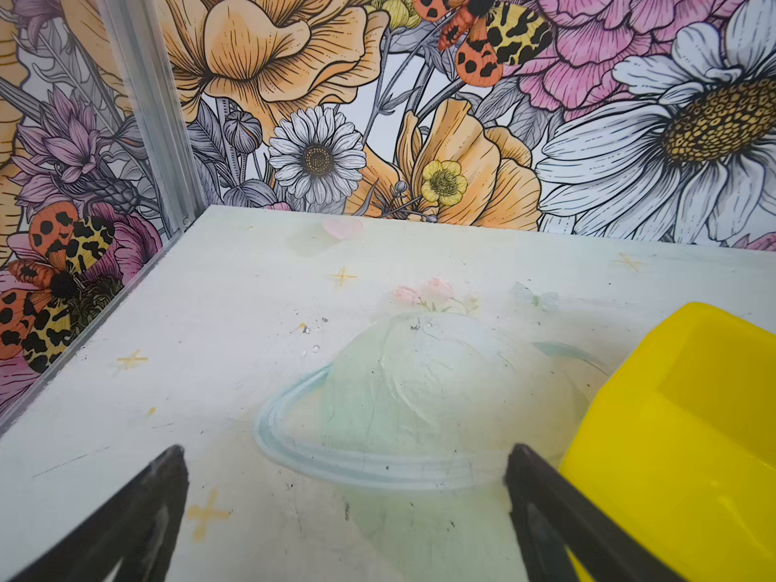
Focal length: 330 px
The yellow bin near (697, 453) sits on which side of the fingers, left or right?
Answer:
right
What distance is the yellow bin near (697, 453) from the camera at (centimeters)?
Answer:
About 21.3 cm.
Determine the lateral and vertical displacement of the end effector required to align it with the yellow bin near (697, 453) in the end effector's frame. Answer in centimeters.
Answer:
Right 22.9 cm; down 10.2 cm.
